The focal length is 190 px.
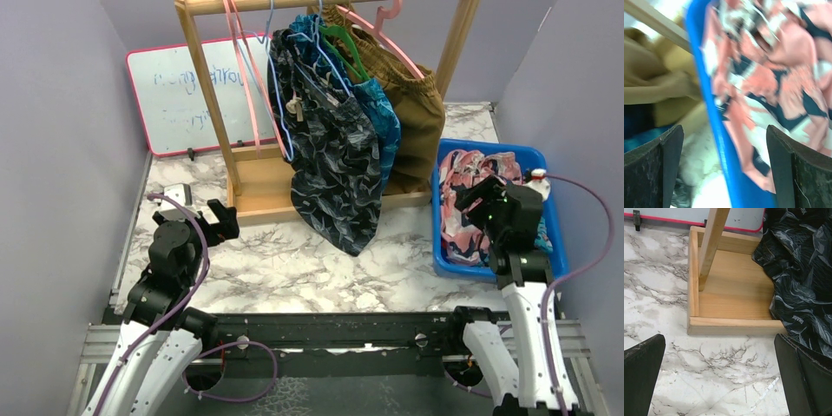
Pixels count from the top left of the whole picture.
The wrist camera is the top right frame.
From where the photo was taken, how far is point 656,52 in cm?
46.5

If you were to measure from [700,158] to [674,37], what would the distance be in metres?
0.244

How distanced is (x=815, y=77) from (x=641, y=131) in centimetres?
29.4

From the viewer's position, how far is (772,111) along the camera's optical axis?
234 millimetres

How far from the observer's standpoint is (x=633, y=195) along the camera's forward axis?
7.4 centimetres

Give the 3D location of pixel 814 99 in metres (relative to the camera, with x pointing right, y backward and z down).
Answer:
(0.093, -0.200, -0.004)

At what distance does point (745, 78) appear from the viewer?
0.250m

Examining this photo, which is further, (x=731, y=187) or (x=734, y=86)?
(x=734, y=86)

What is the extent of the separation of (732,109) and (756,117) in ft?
0.108

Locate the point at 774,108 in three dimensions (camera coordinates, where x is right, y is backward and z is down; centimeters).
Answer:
(5.8, -23.3, 0.6)

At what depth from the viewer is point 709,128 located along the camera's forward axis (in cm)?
40.1

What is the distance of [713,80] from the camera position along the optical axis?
10.25 inches

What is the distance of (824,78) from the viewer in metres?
0.198

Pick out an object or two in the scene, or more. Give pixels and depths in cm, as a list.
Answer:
- pink-and-navy shorts (782, 82): 22.8 cm

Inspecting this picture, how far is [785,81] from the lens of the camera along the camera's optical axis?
225 mm

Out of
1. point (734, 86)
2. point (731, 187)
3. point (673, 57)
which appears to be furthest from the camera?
point (673, 57)

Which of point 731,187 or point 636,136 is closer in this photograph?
point 731,187
